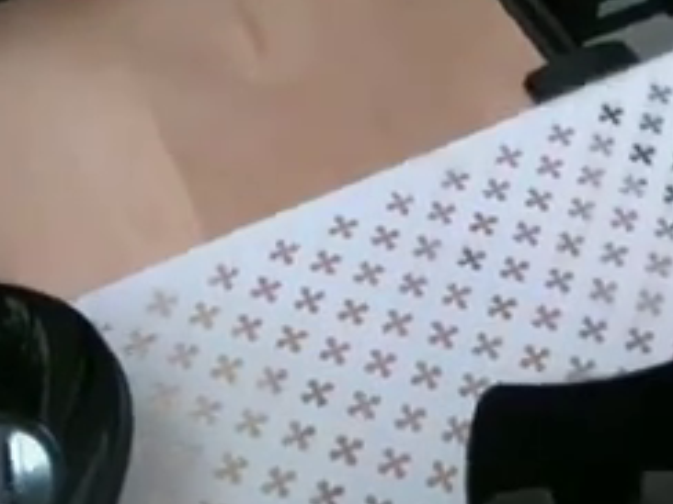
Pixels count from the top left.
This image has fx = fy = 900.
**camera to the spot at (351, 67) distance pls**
roughly 460mm

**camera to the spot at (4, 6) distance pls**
roughly 519mm

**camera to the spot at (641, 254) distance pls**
roughly 213mm

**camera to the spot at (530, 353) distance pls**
roughly 202mm

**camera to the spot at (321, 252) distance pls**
roughly 228mm

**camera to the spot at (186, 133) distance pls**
roughly 449mm

